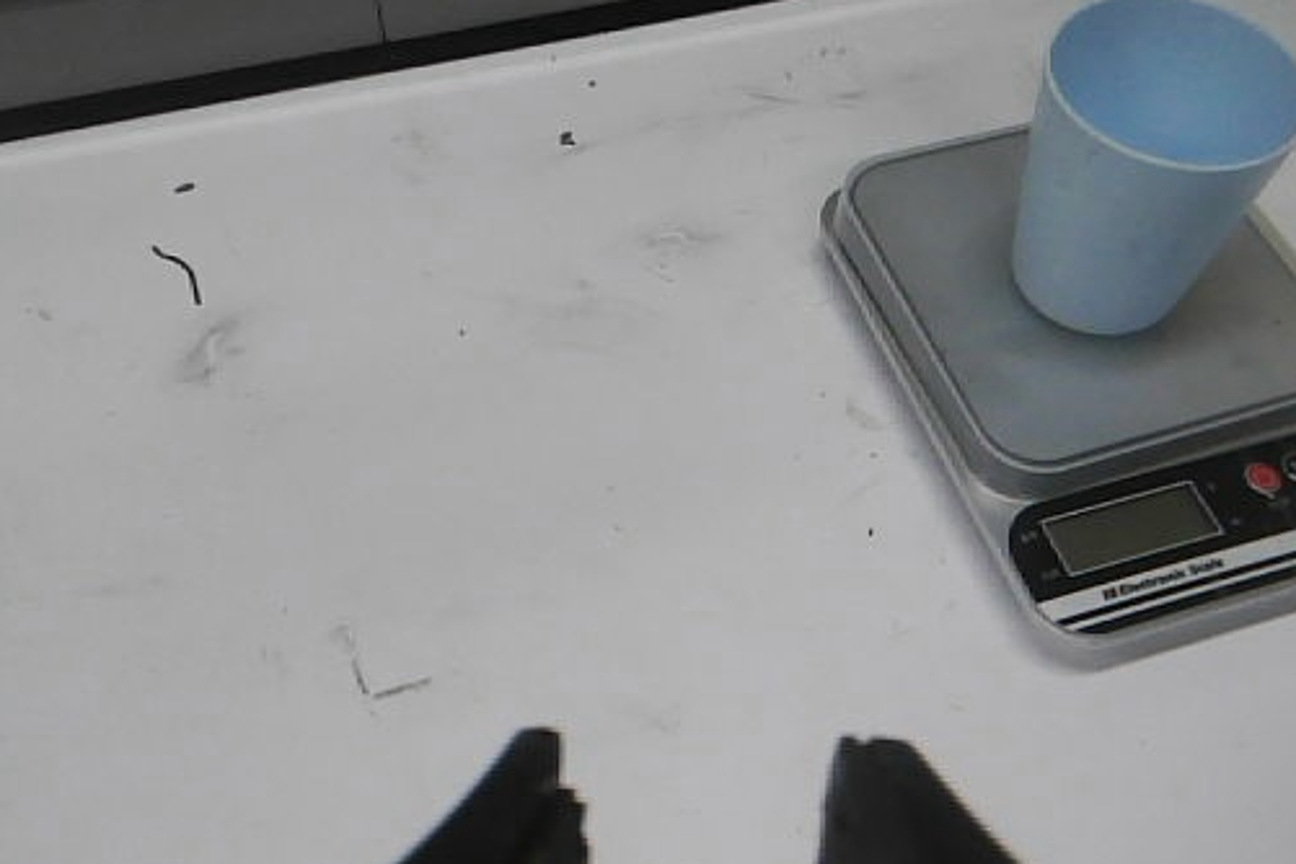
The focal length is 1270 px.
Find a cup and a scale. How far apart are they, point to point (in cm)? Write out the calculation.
Cup: at (1173, 104), depth ≈ 39.5 cm
Scale: at (1183, 479), depth ≈ 40.7 cm
Gap across the image ≈ 11.6 cm
Depth gap = 40.7 - 39.5 = 1.2 cm
Straight-line distance = √(gap across the image² + depth gap²) = √(11.6² + 1.2²) = 11.7 cm
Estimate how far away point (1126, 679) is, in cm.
39.1
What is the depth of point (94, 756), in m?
0.36
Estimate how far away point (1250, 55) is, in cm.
37.4
